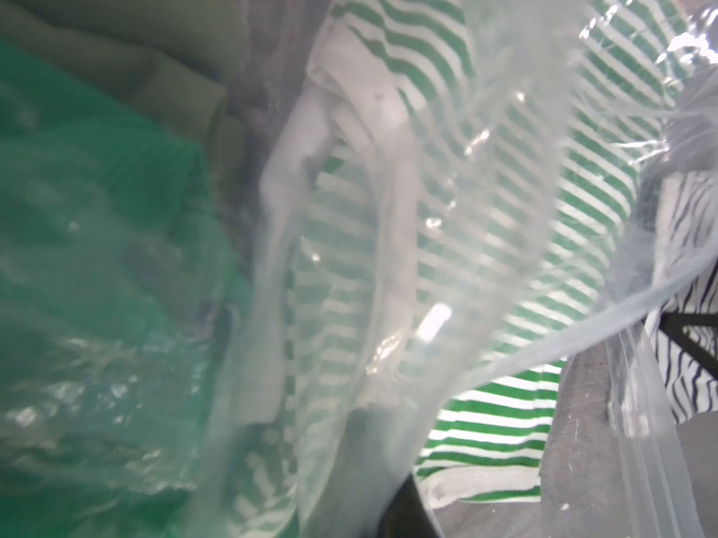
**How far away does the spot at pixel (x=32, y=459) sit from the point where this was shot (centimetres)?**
around 8.6 cm

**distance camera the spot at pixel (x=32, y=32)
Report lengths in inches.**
around 3.0 in

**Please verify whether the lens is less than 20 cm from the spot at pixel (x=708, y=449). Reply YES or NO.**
NO

